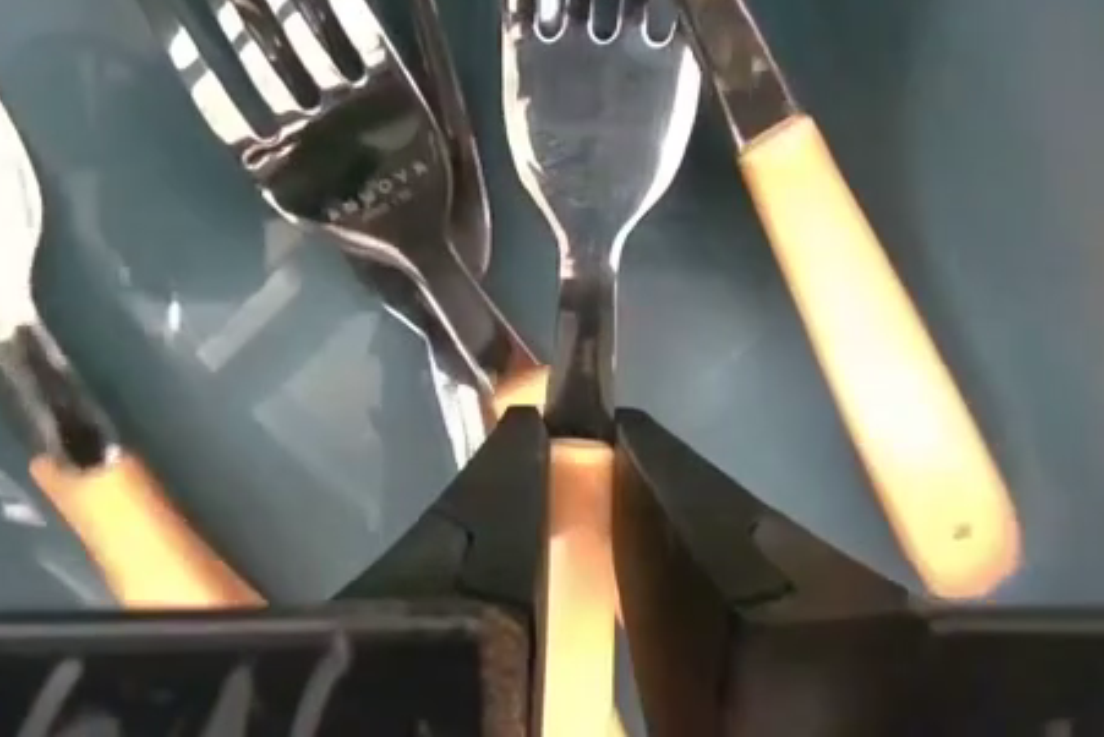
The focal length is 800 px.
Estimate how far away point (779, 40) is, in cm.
11.8
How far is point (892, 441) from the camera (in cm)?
12.5
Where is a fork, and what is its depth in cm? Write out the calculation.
Pixel: (309, 99)
Endpoints: (240, 161), (406, 73)
Size in the image = √((406 - 240)² + (161 - 73)²) = 188 px
True size ≈ 2.7 cm
Distance from the camera = focal length · true size / size in the image = 800 · 2.7 / 188 = 11.5 cm
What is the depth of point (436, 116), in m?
0.12
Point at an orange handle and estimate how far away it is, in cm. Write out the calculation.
Pixel: (914, 429)
Endpoints: (830, 385), (929, 336)
Size in the image = √((929 - 830)² + (385 - 336)²) = 110 px
True size ≈ 1.7 cm
Distance from the camera = focal length · true size / size in the image = 800 · 1.7 / 110 = 12.4 cm
